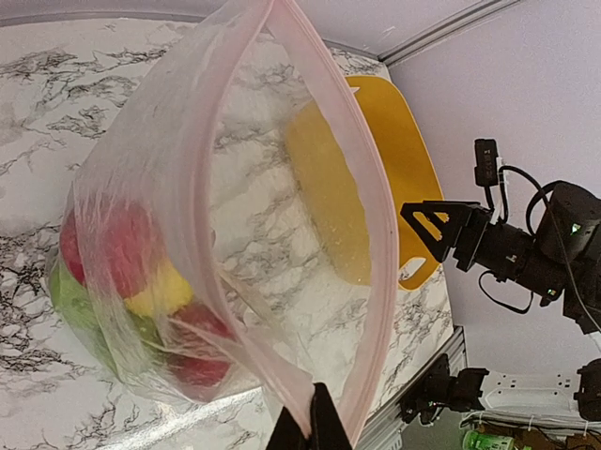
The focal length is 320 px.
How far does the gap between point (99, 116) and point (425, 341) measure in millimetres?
710

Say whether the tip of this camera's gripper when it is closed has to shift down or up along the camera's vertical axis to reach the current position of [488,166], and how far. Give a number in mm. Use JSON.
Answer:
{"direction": "up", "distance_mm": 124}

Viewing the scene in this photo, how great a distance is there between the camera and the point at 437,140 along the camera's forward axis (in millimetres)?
701

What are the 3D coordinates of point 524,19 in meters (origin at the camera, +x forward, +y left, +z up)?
(0.461, -0.467, 0.455)

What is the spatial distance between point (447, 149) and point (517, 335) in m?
0.490

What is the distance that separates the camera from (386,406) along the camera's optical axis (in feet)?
1.717

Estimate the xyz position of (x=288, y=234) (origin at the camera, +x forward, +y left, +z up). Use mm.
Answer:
(424, 24, -5)

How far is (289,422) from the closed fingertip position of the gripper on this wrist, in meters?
0.025

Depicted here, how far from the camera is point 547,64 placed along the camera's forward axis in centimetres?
45.9

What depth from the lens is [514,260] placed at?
0.925ft

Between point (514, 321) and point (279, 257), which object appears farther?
point (514, 321)

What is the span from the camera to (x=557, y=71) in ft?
1.475

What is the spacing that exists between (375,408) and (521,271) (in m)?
0.376

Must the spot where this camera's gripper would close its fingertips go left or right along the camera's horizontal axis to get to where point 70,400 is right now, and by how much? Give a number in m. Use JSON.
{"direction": "left", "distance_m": 0.245}

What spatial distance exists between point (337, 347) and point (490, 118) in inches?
22.56

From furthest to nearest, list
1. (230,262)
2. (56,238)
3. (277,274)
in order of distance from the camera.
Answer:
(277,274), (230,262), (56,238)

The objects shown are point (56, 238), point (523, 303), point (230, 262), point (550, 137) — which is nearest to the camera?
point (56, 238)

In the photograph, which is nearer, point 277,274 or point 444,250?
point 444,250

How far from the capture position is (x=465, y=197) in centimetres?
68.0

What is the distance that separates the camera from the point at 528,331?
611mm

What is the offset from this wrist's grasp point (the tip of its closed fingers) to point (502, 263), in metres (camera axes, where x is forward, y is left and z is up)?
(0.197, -0.207, 0.019)

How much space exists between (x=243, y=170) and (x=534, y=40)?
650 millimetres

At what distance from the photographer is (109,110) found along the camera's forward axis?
11.97 inches

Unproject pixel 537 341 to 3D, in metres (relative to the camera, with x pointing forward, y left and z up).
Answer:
(0.594, -0.559, -0.267)

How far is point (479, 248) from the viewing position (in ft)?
1.003

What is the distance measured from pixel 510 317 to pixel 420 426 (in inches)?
13.25

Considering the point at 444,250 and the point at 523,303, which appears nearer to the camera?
the point at 444,250
